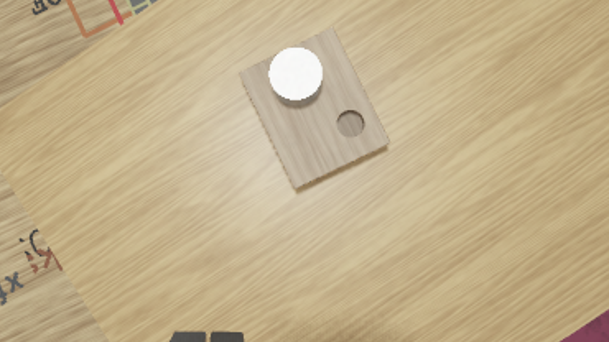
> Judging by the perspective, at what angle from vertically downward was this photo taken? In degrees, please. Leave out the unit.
2
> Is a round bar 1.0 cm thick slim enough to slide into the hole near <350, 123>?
Yes
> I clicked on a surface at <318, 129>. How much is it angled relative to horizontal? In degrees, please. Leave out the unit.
0
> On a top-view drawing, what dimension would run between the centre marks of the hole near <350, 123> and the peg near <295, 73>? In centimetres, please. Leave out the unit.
4.8
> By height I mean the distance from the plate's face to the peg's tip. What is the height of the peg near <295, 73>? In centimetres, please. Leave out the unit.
3.3
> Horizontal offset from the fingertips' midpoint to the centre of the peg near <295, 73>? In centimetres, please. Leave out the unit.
11.8
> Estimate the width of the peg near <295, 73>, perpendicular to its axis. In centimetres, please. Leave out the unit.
3.4
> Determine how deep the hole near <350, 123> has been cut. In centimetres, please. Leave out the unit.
1.5
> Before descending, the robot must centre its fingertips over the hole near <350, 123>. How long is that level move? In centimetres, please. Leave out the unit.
10.1
